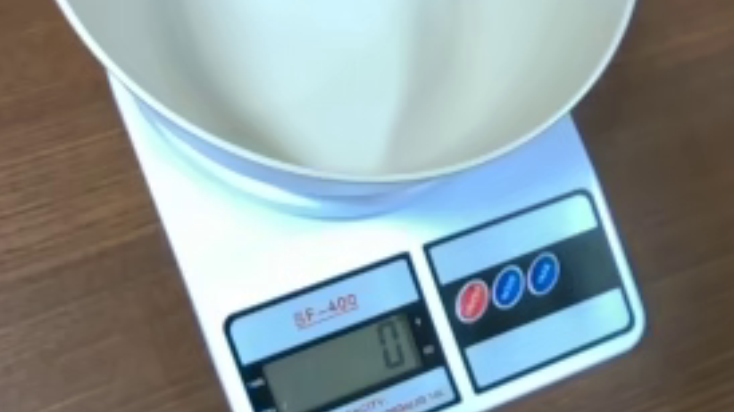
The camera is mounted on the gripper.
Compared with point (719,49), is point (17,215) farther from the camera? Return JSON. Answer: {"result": false}
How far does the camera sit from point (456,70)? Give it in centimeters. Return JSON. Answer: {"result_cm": 30.0}
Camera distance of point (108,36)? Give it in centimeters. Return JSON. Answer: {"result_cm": 23.7}
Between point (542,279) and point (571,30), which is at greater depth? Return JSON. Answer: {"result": "point (542,279)"}
